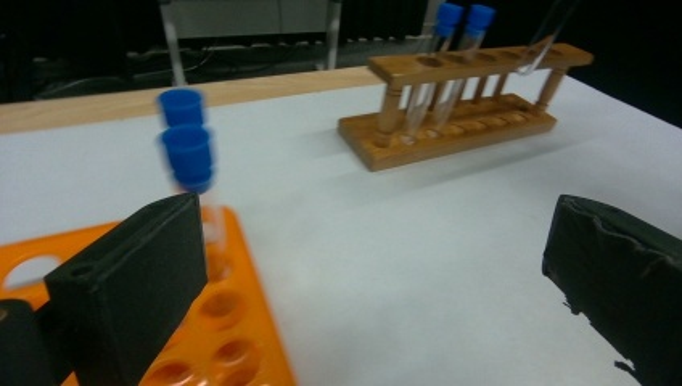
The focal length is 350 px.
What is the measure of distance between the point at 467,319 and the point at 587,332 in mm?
74

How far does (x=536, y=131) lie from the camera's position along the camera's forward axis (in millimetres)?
378

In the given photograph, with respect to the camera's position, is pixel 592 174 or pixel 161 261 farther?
pixel 592 174

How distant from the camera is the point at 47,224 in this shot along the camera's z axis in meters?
0.221

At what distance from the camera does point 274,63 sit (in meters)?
1.981

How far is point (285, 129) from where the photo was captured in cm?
33.6

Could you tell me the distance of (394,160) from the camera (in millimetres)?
302

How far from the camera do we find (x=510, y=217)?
0.275 m

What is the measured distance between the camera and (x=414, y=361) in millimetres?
182

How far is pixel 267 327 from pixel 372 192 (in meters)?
0.162

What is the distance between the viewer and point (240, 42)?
2.066 meters

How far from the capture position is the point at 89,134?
0.297 metres

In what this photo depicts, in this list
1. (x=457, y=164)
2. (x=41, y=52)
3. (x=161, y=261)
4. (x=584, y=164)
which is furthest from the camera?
(x=41, y=52)

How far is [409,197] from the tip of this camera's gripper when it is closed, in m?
0.173

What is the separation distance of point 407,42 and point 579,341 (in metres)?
2.637

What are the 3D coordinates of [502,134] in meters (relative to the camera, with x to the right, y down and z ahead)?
(0.164, -0.061, 0.354)

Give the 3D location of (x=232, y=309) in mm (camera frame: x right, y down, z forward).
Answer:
(-45, 48, 144)

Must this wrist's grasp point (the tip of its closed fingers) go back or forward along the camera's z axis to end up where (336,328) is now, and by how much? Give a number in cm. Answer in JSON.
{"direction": "forward", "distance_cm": 7.7}

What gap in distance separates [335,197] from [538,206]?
169mm

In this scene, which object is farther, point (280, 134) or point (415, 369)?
point (280, 134)

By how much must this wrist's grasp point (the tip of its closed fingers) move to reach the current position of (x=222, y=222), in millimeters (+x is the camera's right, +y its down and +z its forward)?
(-69, 7, 62)

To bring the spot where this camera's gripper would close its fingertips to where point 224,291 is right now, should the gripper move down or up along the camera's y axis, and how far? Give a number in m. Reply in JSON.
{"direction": "down", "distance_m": 0.034}

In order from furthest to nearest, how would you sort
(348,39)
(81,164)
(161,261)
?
(348,39), (81,164), (161,261)

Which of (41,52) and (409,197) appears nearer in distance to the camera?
(409,197)

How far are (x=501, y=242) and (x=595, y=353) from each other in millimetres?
84

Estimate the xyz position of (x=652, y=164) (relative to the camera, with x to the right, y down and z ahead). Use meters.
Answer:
(0.324, -0.030, 0.361)

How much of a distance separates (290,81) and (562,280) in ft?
1.435
